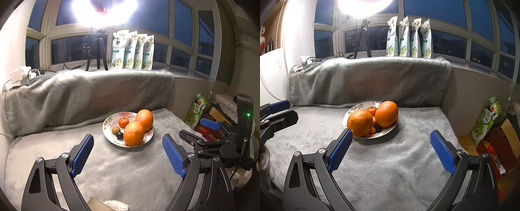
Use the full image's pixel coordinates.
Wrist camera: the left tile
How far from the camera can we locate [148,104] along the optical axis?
0.475 metres

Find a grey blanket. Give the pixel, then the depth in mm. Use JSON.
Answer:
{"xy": [91, 97], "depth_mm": 329}

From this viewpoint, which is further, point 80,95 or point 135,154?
point 80,95

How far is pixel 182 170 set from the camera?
0.063m

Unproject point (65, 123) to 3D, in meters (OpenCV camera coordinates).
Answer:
(-0.253, 0.060, 0.340)

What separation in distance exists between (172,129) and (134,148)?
0.190m

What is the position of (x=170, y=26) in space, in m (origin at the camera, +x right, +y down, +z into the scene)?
(0.634, -1.214, 1.025)

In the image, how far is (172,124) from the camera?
0.407 meters

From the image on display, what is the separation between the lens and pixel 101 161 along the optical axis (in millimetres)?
246

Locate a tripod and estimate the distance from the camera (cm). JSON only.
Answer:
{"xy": [99, 50], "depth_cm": 37.7}

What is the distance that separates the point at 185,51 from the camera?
4.365 feet

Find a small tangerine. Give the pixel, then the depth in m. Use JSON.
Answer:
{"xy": [124, 122], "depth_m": 0.362}

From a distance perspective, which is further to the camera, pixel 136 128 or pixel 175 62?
pixel 175 62

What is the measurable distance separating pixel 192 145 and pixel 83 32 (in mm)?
1146

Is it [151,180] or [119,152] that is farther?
[119,152]

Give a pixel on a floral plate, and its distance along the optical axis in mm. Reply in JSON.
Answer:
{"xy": [108, 121], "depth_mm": 366}

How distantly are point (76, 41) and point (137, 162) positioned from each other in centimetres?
113.4

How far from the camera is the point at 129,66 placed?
1.749 feet

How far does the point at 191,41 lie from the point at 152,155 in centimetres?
206.4

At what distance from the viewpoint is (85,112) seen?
353mm

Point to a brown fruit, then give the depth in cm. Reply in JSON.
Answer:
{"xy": [116, 130], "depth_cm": 33.4}

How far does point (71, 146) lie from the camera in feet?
0.887
